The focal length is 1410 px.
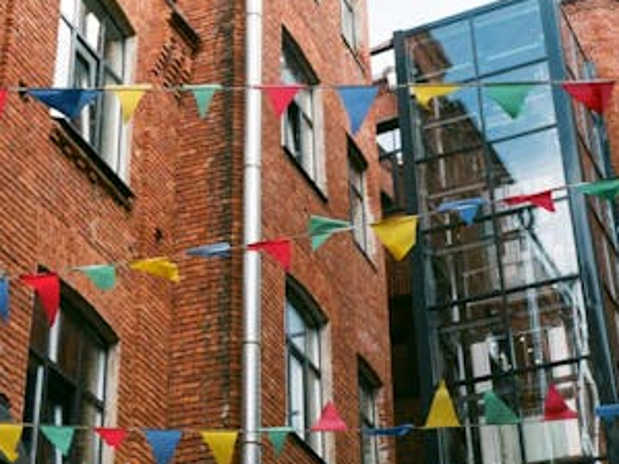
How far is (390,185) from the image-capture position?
89.6ft

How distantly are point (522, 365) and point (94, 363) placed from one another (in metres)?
7.96

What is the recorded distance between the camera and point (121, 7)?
13.7 m

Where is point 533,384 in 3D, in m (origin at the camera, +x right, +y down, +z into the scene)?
(2.83, 1.92, 18.25)

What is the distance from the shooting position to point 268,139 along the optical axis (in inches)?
606

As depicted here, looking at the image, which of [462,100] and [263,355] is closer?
[263,355]

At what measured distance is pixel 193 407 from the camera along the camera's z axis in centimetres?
1283

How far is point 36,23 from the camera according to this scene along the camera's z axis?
11.9 meters

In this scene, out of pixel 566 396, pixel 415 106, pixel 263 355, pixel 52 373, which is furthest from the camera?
pixel 415 106

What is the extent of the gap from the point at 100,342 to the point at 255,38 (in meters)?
4.29

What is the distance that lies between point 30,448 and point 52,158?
248 centimetres

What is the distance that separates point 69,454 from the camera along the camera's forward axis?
11.3 m

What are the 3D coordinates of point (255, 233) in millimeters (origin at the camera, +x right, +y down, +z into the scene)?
(-522, 8, 13636)

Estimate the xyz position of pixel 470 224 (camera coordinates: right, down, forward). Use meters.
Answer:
(2.24, -0.11, 19.77)

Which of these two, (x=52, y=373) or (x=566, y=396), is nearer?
(x=52, y=373)

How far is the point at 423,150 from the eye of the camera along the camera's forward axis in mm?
20785

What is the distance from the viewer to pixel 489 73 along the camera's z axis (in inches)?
822

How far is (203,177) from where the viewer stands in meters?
14.1

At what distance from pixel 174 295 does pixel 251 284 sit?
0.80 meters

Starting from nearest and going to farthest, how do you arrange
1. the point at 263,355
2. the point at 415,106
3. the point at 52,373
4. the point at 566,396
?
1. the point at 52,373
2. the point at 263,355
3. the point at 566,396
4. the point at 415,106

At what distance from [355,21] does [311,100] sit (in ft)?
10.3

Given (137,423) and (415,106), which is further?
(415,106)

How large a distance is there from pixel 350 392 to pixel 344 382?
0.17 meters
